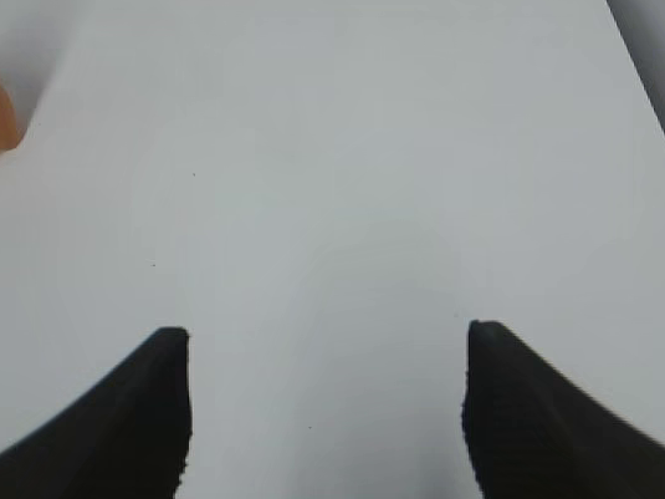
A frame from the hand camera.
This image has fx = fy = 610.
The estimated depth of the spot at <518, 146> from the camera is 0.455 m.
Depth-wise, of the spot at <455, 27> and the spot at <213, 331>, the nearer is the spot at <213, 331>.
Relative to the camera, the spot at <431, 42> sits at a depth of 0.525 m.
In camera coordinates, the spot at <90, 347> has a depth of 0.351 m.
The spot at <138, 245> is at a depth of 0.394 m.
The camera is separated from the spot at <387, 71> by 0.501 m.
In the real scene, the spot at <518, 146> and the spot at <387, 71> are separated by 0.126 m, point to point.
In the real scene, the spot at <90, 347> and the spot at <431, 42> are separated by 0.367 m, point to point.
